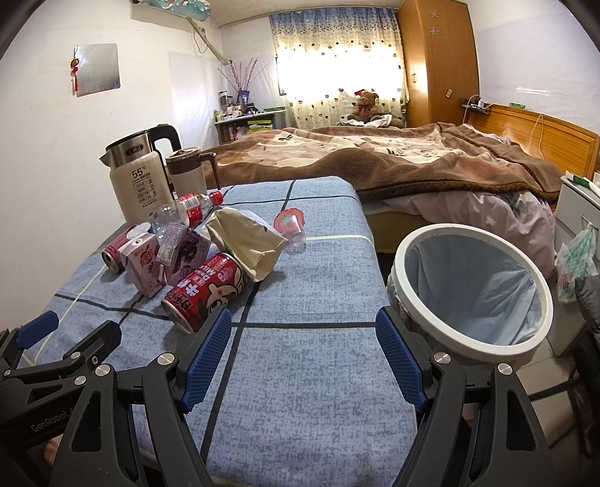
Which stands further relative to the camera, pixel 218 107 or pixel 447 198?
pixel 218 107

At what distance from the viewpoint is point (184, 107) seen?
5.889ft

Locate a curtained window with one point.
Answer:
(334, 66)

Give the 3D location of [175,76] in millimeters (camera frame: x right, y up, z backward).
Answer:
(-1134, 1534, -1557)

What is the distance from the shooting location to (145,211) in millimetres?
468

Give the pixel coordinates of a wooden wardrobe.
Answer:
(439,59)

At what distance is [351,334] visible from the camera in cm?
20.1

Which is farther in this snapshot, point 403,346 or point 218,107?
point 218,107

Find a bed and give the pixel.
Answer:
[400,159]

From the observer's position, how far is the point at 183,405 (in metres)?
0.056

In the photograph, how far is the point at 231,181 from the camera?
751 millimetres

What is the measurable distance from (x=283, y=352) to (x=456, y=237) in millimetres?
319

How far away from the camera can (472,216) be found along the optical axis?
0.602 meters

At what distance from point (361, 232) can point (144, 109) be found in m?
1.878

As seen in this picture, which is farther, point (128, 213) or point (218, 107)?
point (218, 107)

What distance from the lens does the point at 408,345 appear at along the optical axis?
3.07 inches

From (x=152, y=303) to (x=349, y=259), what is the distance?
260 millimetres

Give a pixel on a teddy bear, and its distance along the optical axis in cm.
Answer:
[366,105], 230.5 cm

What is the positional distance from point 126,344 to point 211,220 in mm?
177

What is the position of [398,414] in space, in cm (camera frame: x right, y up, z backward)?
(7.2, -12.5, -13.0)

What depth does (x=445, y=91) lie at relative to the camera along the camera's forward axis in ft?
4.929
